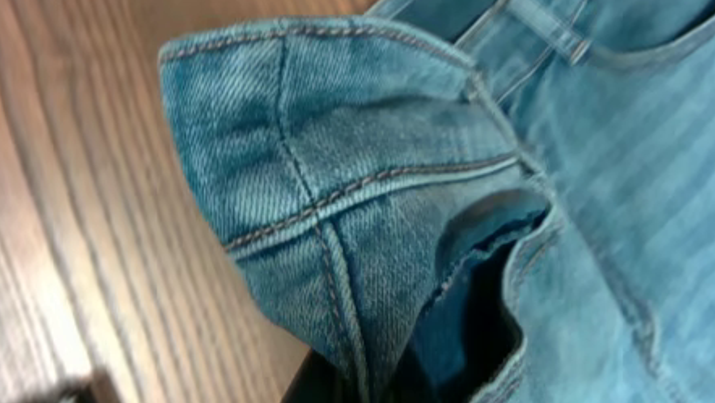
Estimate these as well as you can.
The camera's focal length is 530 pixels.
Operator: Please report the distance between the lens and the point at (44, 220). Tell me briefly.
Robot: Its depth is about 255 millimetres.
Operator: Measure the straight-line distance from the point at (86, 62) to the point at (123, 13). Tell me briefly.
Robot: approx 30 millimetres
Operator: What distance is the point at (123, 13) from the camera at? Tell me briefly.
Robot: Close to 251 millimetres.
